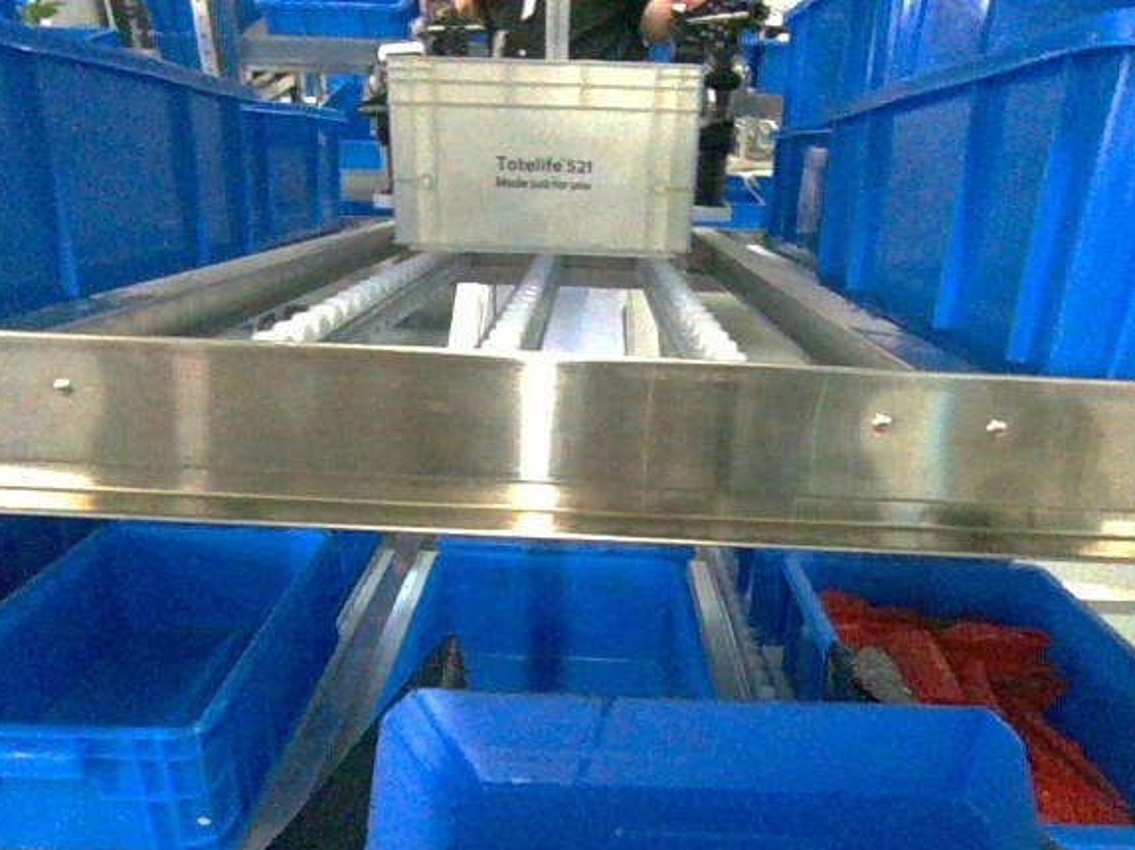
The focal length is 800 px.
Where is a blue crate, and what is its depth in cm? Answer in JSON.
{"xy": [540, 819], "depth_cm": 6.2}
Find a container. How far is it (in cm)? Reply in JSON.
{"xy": [517, 157], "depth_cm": 98.0}
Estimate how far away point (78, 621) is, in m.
1.001
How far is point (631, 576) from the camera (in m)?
1.049
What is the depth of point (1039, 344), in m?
0.402
